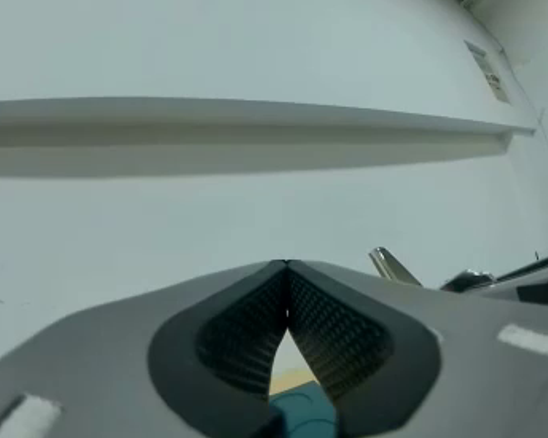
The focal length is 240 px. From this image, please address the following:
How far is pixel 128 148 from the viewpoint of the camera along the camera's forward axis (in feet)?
2.056

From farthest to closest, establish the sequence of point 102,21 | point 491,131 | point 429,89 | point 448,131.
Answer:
point 491,131
point 448,131
point 429,89
point 102,21

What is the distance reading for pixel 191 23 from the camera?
551 mm

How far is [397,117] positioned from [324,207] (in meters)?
0.462

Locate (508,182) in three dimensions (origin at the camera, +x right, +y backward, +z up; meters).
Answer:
(1.646, -1.254, 0.143)

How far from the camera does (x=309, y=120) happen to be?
74.3 centimetres

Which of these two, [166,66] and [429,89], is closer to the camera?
[166,66]

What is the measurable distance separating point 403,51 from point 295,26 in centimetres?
58.5

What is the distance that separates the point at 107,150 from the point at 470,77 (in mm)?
1915

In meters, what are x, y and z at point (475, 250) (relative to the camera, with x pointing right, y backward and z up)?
(0.983, -1.002, -0.219)

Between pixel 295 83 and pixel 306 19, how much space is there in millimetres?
356

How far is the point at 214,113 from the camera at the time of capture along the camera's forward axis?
2.036ft

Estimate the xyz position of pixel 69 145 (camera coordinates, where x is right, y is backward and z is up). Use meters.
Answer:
(-0.606, -0.571, 0.173)

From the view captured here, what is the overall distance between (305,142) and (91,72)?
684 millimetres

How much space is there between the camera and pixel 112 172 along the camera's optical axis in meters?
0.607

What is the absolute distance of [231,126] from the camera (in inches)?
28.50

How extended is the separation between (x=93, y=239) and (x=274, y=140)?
0.611 m

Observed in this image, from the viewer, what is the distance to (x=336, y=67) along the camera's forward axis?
685 millimetres

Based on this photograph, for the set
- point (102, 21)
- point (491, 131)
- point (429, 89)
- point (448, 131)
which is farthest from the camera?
point (491, 131)

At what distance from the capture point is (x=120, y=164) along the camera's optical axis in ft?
2.020

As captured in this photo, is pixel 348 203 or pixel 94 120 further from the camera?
pixel 348 203

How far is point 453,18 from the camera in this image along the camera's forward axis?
1.252 metres

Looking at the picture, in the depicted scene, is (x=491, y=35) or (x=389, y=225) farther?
(x=491, y=35)
